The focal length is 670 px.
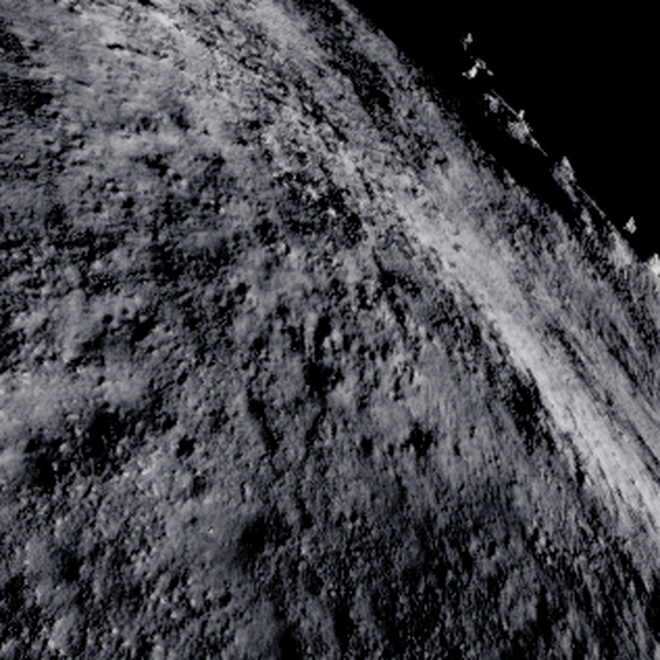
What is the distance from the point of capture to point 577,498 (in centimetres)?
1947

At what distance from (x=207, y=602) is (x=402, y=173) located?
127 feet

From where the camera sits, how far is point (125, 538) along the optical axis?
28.6 feet

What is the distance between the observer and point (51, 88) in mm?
15722

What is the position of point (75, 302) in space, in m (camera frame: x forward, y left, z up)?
(11.42, 4.03, 0.34)

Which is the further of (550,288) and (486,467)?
(550,288)

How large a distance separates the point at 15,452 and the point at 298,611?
4392 millimetres

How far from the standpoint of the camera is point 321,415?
13.6 meters

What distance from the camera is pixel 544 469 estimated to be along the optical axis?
63.6 ft

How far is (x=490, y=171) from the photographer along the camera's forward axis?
72.5 metres

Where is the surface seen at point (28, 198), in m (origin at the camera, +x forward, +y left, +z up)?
(12.51, 5.09, 2.12)

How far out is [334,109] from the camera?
42.6 meters

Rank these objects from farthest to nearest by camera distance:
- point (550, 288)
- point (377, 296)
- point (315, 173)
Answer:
point (550, 288) > point (315, 173) > point (377, 296)

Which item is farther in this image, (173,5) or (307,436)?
(173,5)

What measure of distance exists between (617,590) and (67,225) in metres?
15.4

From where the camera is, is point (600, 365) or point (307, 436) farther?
point (600, 365)

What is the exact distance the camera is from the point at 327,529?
36.6 feet

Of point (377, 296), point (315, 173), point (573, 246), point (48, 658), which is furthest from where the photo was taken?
point (573, 246)

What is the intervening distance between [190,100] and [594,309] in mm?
53328

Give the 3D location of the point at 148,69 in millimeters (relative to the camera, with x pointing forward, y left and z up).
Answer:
(20343, 4835, 6949)

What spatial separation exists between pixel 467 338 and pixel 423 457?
32.1ft

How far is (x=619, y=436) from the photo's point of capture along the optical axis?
1379 inches

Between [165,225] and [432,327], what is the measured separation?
9.96 m
